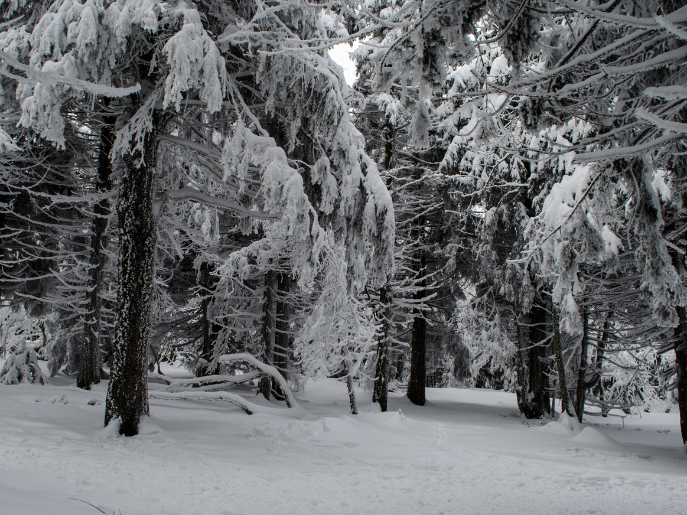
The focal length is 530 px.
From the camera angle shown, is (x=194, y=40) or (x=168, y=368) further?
(x=168, y=368)

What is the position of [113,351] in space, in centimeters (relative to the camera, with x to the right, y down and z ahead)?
(-323, 131, 731)

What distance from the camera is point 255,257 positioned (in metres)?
13.4

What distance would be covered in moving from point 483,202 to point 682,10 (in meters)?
12.1

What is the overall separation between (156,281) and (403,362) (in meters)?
17.4

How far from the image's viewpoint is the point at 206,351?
634 inches

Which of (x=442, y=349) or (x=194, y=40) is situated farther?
(x=442, y=349)

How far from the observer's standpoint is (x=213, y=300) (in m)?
14.8

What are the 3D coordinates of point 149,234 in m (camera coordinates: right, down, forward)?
(-2.85, -0.34, 7.59)

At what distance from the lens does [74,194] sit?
13.0 meters

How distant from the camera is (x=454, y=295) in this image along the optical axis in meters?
18.2

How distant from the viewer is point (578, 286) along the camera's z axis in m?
10.3

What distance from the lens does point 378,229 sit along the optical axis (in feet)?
28.5

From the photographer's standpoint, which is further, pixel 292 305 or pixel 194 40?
pixel 292 305

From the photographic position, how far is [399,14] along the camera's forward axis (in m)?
5.01

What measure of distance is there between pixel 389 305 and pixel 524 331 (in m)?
4.72

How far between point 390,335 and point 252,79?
835cm

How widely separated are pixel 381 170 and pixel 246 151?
8.20 m

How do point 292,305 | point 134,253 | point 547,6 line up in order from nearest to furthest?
point 547,6, point 134,253, point 292,305

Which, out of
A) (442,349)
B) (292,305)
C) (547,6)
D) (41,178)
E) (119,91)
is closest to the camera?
(119,91)

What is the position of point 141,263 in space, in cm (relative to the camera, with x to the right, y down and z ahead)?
(-292, 8, 747)

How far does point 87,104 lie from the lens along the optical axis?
8.15 meters

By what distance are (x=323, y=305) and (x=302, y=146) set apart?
3273 millimetres
